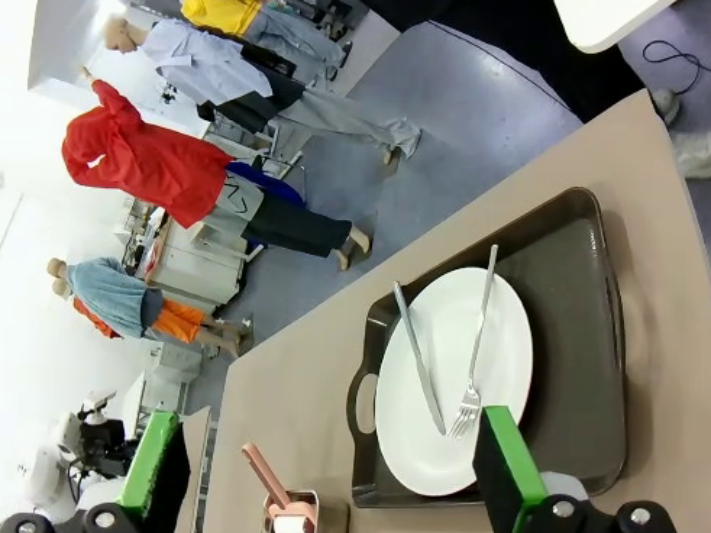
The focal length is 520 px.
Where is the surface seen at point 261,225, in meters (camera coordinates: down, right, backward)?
(-0.211, -0.477, -2.639)

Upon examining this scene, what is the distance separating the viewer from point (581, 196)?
18.73 inches

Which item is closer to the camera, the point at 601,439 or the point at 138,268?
the point at 601,439

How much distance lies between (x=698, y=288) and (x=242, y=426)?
39.00 inches

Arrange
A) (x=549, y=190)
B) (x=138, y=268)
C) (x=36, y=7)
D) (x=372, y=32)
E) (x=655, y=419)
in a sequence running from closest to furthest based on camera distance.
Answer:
(x=655, y=419) < (x=549, y=190) < (x=36, y=7) < (x=372, y=32) < (x=138, y=268)

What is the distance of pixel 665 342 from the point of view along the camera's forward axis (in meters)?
0.376

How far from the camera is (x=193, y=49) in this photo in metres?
2.149

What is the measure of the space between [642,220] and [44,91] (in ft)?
16.314

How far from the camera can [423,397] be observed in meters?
0.605

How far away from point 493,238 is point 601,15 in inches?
12.85

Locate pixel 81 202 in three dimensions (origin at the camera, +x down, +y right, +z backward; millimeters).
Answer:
(-705, -2905, -5053)

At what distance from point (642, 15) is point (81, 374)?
5175 millimetres

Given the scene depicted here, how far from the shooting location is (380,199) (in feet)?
9.282

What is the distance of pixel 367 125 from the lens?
8.558 feet

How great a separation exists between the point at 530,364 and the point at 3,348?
5.037 meters

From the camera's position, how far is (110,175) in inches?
97.32

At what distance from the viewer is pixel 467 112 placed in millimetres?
2327

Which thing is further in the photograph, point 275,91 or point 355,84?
point 355,84

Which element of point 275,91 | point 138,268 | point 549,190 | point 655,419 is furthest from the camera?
point 138,268

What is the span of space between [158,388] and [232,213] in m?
3.251

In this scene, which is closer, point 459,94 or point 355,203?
point 459,94

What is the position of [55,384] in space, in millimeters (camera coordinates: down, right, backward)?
(1101, -2832, -4325)

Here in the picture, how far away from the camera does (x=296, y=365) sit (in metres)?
0.974
